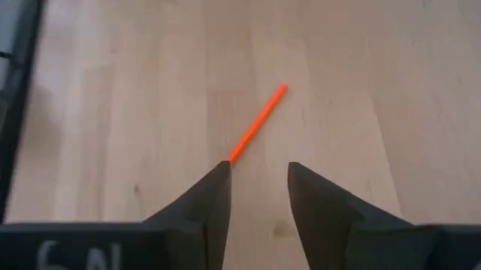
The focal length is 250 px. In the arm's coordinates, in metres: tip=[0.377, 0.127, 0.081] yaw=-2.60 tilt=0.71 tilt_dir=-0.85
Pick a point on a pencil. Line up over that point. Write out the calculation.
Pencil: at (255, 124)
Spot straight below the gripper: (271, 194)
Error right in the image ≈ -0.010 m
Error up in the image ≈ 0.059 m
Image right, in the arm's axes = (cos(yaw), sin(yaw)) = (cos(-2.60), sin(-2.60)) = (-0.857, -0.516)
Image up, in the arm's axes = (-sin(yaw), cos(yaw)) = (0.516, -0.857)
Move = error right × image right + error up × image up = -0.010 × (-0.857, -0.516) + 0.059 × (0.516, -0.857) = (0.039, -0.045) m
Target = tip + move = (0.377, 0.127) + (0.039, -0.045) = (0.416, 0.082) m
Distance to move = √(0.039² + (-0.045)²) = 0.060 m
Lined up before the move (within 0.02 m)? 0.060 ≥ 0.02, so no
